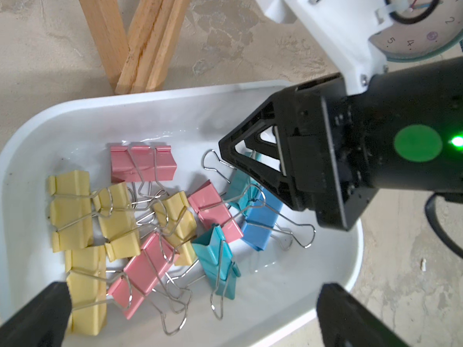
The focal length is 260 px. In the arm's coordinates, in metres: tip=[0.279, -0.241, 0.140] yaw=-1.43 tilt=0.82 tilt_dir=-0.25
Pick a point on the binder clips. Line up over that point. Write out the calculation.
Binder clips: at (143, 271)
Spot straight below the gripper: (140, 259)
Gap right in the image ≈ 0.003 m
Gap up in the image ≈ -0.007 m
Image right, in the arm's axes = (cos(yaw), sin(yaw)) = (cos(-1.43), sin(-1.43)) = (0.140, -0.990)
Image up, in the arm's axes = (-sin(yaw), cos(yaw)) = (0.990, 0.140)
Move = gap right × image right + gap up × image up = 0.003 × (0.140, -0.990) + (-0.007) × (0.990, 0.140) = (-0.007, -0.004) m
Target = tip + move = (0.279, -0.241) + (-0.007, -0.004) = (0.272, -0.245) m
Length of the move = √((-0.007)² + (-0.004)²) = 0.008 m
Lined up before moving (within 0.02 m)? 0.008 < 0.02, so yes
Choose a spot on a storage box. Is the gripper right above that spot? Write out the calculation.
Storage box: at (300, 284)
Spot straight below the gripper: (140, 259)
Gap right in the image ≈ 0.126 m
Gap up in the image ≈ -0.021 m
Image right, in the arm's axes = (cos(yaw), sin(yaw)) = (cos(-1.43), sin(-1.43)) = (0.140, -0.990)
Image up, in the arm's axes = (-sin(yaw), cos(yaw)) = (0.990, 0.140)
Move = gap right × image right + gap up × image up = 0.126 × (0.140, -0.990) + (-0.021) × (0.990, 0.140) = (-0.003, -0.128) m
Target = tip + move = (0.279, -0.241) + (-0.003, -0.128) = (0.276, -0.369) m
Length of the move = √((-0.003)² + (-0.128)²) = 0.128 m
Lined up (within 0.02 m)? 0.128 ≥ 0.02, so no
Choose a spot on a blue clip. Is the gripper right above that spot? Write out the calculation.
Blue clip: at (260, 228)
Spot straight below the gripper: (140, 259)
Gap right in the image ≈ 0.104 m
Gap up in the image ≈ 0.021 m
Image right, in the arm's axes = (cos(yaw), sin(yaw)) = (cos(-1.43), sin(-1.43)) = (0.140, -0.990)
Image up, in the arm's axes = (-sin(yaw), cos(yaw)) = (0.990, 0.140)
Move = gap right × image right + gap up × image up = 0.104 × (0.140, -0.990) + 0.021 × (0.990, 0.140) = (0.035, -0.100) m
Target = tip + move = (0.279, -0.241) + (0.035, -0.100) = (0.314, -0.341) m
Length of the move = √(0.035² + (-0.100)²) = 0.106 m
Lined up (within 0.02 m)? 0.106 ≥ 0.02, so no
